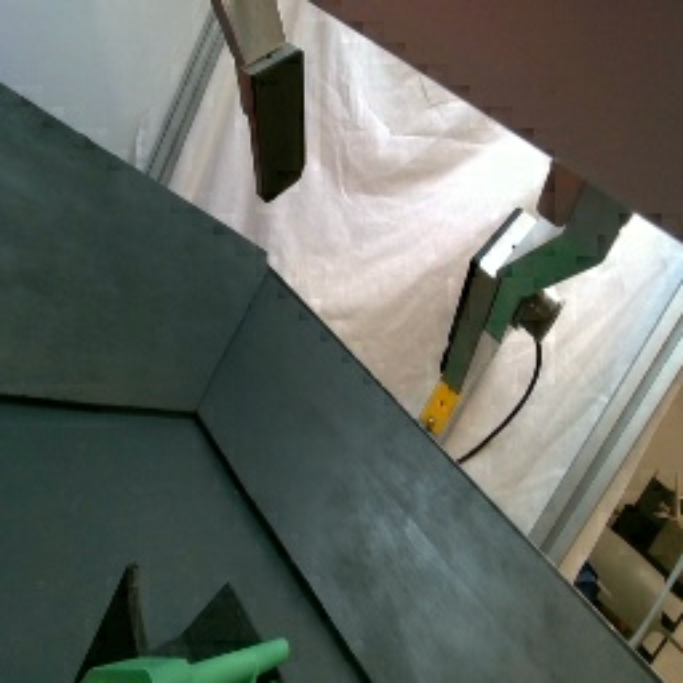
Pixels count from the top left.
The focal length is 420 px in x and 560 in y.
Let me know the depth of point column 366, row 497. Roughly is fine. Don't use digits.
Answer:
forty-six centimetres
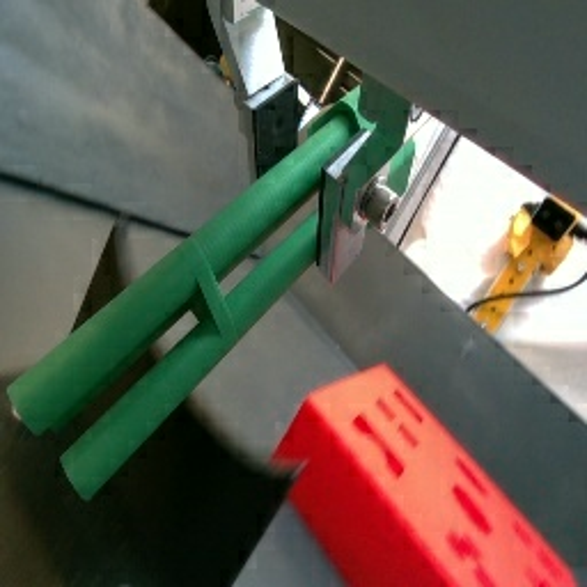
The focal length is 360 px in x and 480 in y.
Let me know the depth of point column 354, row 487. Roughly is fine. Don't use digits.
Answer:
twenty-two centimetres
